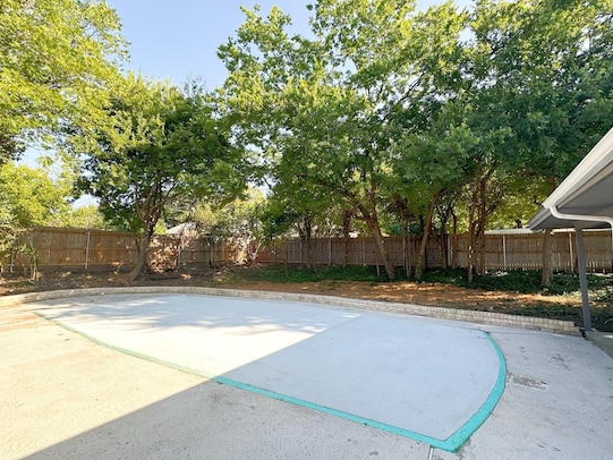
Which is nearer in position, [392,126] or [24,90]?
[24,90]

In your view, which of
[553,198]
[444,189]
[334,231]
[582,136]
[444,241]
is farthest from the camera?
[334,231]

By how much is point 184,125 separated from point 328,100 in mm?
5361

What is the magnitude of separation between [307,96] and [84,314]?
22.2 feet

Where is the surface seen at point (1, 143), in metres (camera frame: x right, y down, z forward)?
(-7.67, -2.19, 8.11)

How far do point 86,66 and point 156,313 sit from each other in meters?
6.17

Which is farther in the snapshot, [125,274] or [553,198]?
[125,274]

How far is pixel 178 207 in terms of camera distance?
16503 millimetres

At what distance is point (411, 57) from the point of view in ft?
27.0

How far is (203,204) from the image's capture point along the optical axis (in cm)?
1304

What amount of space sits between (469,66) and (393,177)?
3.30m

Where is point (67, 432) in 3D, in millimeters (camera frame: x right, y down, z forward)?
(-1579, 1337, 2124)

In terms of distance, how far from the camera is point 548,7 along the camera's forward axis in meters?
6.40

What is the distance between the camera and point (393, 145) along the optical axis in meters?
7.55

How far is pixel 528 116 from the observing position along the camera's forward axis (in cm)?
594

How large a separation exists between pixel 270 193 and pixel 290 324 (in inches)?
263

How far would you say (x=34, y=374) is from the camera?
3.15 m

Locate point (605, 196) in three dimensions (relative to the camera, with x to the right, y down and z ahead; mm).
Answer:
(2828, -317, 2877)

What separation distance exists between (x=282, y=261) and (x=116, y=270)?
24.5 ft

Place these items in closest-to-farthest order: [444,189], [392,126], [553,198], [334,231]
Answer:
1. [553,198]
2. [392,126]
3. [444,189]
4. [334,231]

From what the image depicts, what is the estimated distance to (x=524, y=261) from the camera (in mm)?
10546

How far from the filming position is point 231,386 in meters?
2.86

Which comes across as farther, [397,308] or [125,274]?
[125,274]
